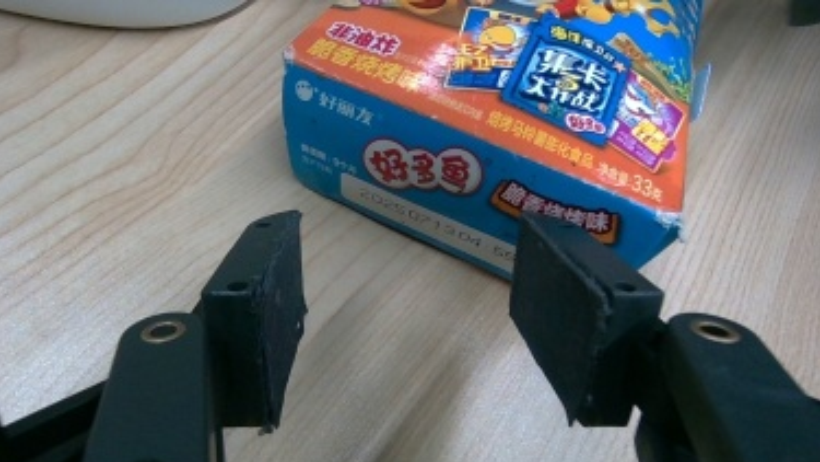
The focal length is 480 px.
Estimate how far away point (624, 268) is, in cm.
7.3
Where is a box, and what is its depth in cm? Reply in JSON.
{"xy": [493, 110], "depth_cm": 10.1}
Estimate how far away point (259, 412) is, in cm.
7.3
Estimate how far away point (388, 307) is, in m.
0.126
